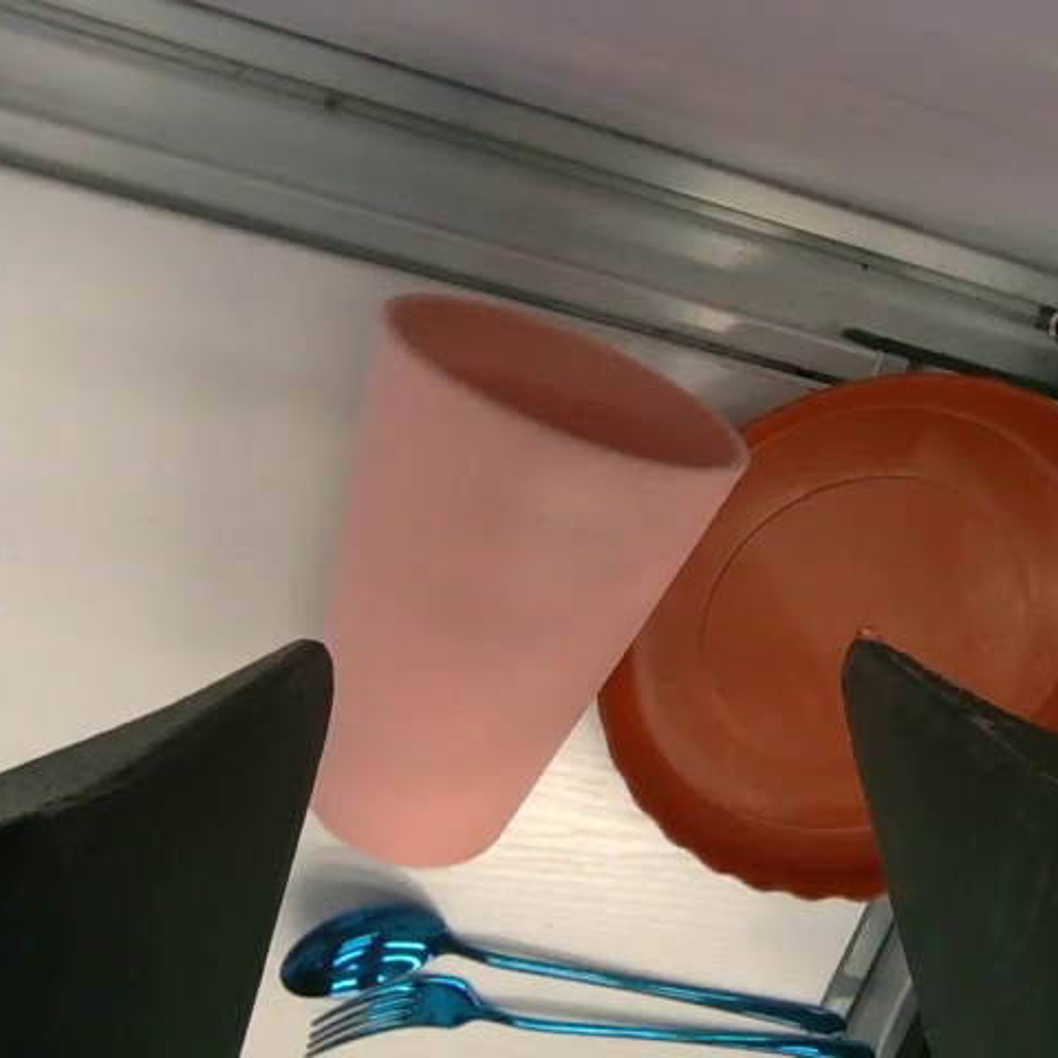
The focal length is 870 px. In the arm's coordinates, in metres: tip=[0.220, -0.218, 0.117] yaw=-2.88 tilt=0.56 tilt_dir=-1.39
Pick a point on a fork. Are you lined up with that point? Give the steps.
Fork: pixel (413, 1001)
Spot straight below the gripper: (579, 594)
Error right in the picture ≈ -0.057 m
Error up in the picture ≈ -0.185 m
Picture right, in the arm's axes = (cos(yaw), sin(yaw)) = (cos(-2.88), sin(-2.88)) = (-0.966, -0.259)
Picture up, in the arm's axes = (-sin(yaw), cos(yaw)) = (0.259, -0.966)
Move = error right × picture right + error up × picture up = -0.057 × (-0.966, -0.259) + (-0.185) × (0.259, -0.966) = (0.007, 0.193) m
New position = tip + move = (0.220, -0.218) + (0.007, 0.193) = (0.227, -0.025) m
Distance to move = √(0.007² + 0.193²) = 0.193 m
Lined up (within 0.02 m)? 0.193 ≥ 0.02, so no
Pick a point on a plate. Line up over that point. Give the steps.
Plate: pixel (946, 516)
Spot straight below the gripper: (579, 594)
Error right in the picture ≈ 0.115 m
Error up in the picture ≈ -0.009 m (measured parallel to the ground, though from here the point appears above the landing spot)
Picture right, in the arm's axes = (cos(yaw), sin(yaw)) = (cos(-2.88), sin(-2.88)) = (-0.966, -0.259)
Picture up, in the arm's axes = (-sin(yaw), cos(yaw)) = (0.259, -0.966)
Move = error right × picture right + error up × picture up = 0.115 × (-0.966, -0.259) + (-0.009) × (0.259, -0.966) = (-0.113, -0.021) m
New position = tip + move = (0.220, -0.218) + (-0.113, -0.021) = (0.107, -0.239) m
Distance to move = √((-0.113)² + (-0.021)²) = 0.115 m
Lined up already (within 0.02 m)? 0.115 ≥ 0.02, so no
